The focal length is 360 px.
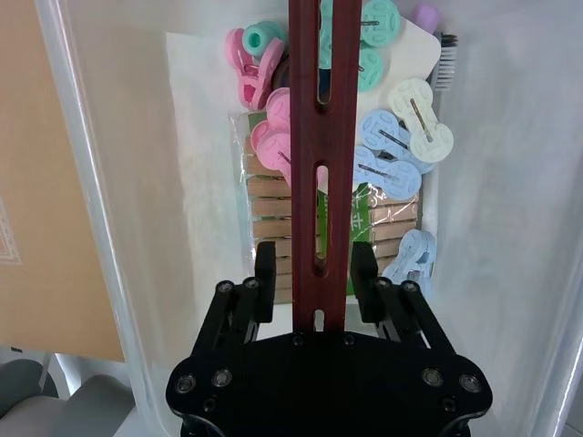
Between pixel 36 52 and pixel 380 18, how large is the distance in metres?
0.30

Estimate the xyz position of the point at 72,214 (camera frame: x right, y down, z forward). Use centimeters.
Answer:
(-23.0, -0.5, 37.6)

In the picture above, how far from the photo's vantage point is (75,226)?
38.1 centimetres

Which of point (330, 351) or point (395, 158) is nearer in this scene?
point (330, 351)

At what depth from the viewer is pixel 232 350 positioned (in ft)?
0.40

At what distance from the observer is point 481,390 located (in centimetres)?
10.6

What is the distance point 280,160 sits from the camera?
9.16 inches

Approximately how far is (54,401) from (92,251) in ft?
1.02

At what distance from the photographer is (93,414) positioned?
0.45 metres

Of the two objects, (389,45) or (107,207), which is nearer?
(107,207)

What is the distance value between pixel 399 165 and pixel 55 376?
629 mm

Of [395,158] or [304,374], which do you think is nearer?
[304,374]

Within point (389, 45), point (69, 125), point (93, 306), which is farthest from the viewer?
point (93, 306)

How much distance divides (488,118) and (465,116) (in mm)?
14

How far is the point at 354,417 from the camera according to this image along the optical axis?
99 mm

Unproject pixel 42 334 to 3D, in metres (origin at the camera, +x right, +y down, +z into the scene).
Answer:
(-0.320, 0.150, 0.458)

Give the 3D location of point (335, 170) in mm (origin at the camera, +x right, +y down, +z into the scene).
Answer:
(16, -17, 124)

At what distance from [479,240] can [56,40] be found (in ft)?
0.92

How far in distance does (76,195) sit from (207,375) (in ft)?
1.08

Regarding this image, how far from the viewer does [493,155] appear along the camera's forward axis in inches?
9.75

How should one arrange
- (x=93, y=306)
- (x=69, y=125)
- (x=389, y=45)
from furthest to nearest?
(x=93, y=306), (x=389, y=45), (x=69, y=125)

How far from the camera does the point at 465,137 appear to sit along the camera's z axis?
254mm

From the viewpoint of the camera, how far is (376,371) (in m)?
0.11
